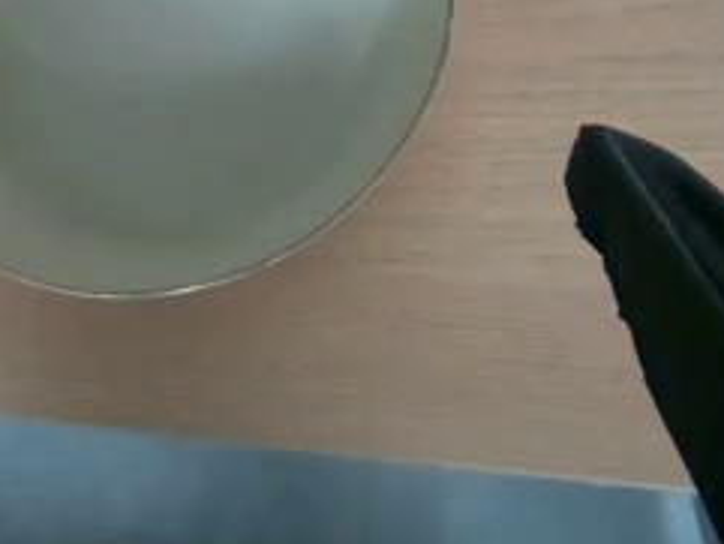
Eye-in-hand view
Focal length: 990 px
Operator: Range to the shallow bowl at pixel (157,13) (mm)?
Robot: 277 millimeters
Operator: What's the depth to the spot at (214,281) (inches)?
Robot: 9.5 inches
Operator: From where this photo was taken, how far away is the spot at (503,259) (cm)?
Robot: 26.3 centimeters
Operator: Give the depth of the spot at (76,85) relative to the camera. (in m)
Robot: 0.272 meters
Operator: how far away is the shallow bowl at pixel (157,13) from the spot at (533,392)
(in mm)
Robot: 144 millimeters
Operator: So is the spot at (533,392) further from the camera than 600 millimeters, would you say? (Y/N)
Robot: N
